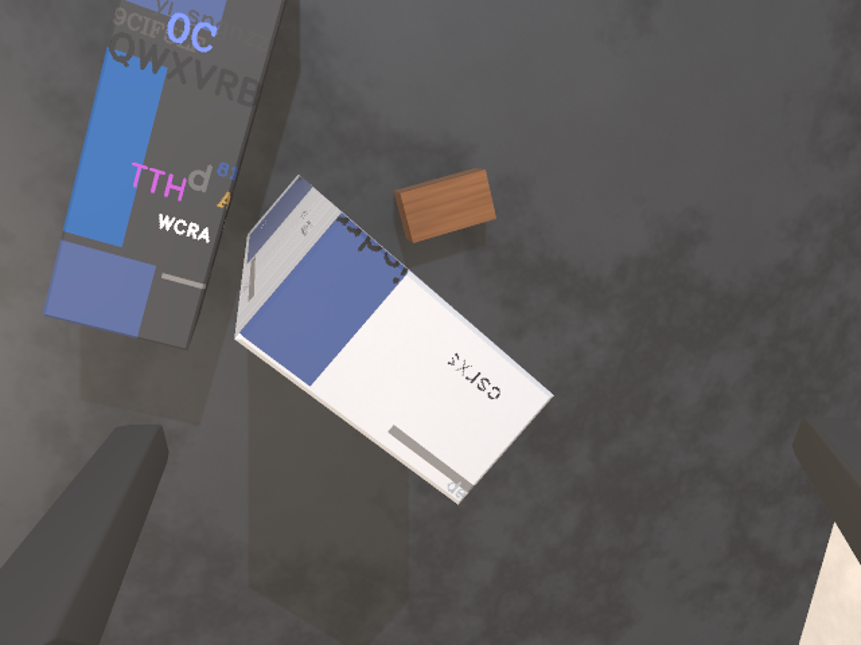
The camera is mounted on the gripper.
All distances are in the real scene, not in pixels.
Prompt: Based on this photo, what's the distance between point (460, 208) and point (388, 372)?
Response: 13.6 cm

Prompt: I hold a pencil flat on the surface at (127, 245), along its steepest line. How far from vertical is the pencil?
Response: 90°

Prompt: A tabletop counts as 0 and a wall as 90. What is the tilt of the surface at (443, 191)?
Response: 0°

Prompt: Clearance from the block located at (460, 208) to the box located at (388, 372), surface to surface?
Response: 0.8 cm

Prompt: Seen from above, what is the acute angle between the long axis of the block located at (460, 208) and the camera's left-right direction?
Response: 14°

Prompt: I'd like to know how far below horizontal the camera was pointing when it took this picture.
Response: 71°

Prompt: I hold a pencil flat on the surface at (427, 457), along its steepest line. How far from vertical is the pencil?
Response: 90°

